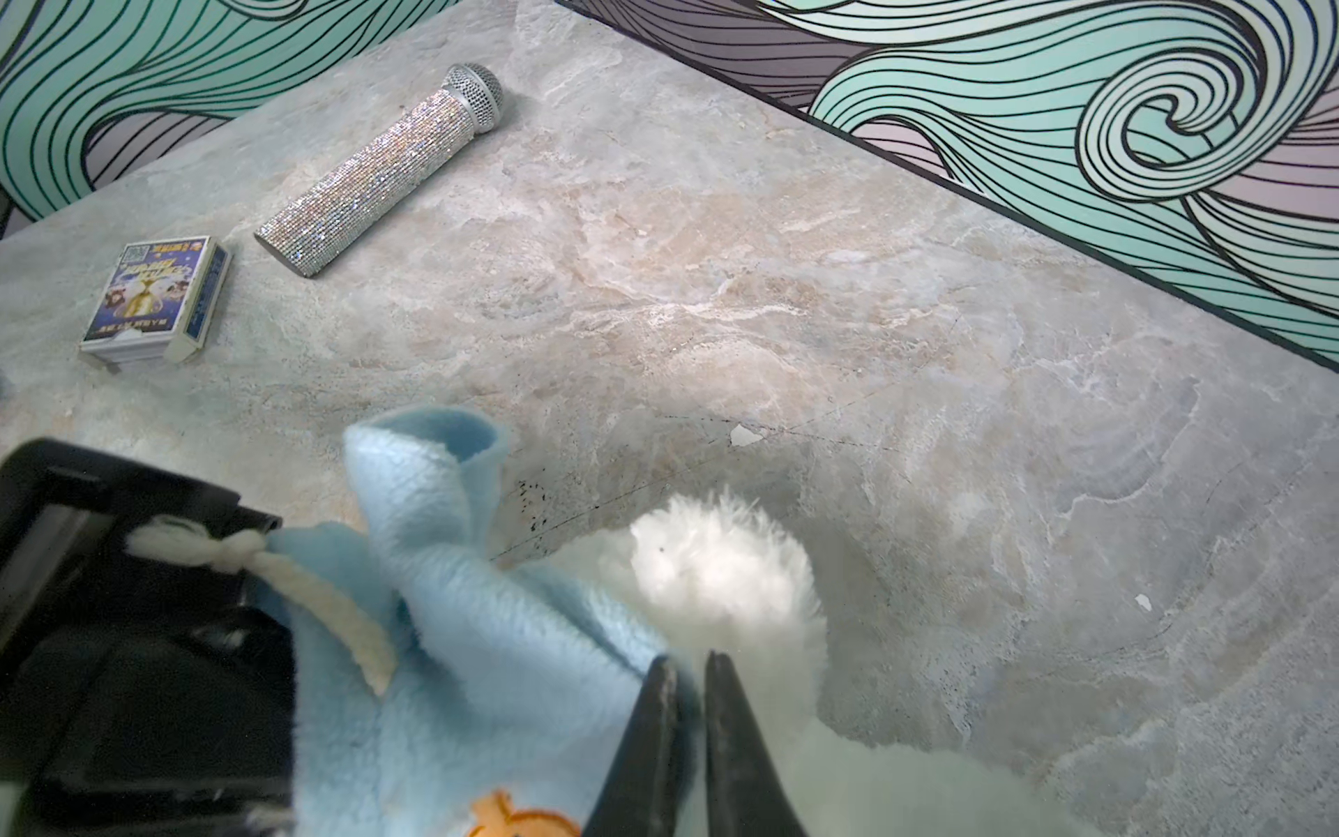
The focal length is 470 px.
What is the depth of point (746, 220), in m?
0.403
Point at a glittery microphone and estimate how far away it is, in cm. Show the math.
Location: (384, 169)
Edges: (277, 259), (495, 78)
Size in pixels = √((495 − 277)² + (259 − 78)²) = 283 px
True size ≈ 22.6 cm
Depth = focal length × true size ÷ size in pixels = 470 × 22.6 ÷ 283 = 37.5 cm
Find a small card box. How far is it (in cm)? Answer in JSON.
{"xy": [155, 298], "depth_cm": 32.3}
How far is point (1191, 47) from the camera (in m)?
0.325
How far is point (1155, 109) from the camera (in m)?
0.353
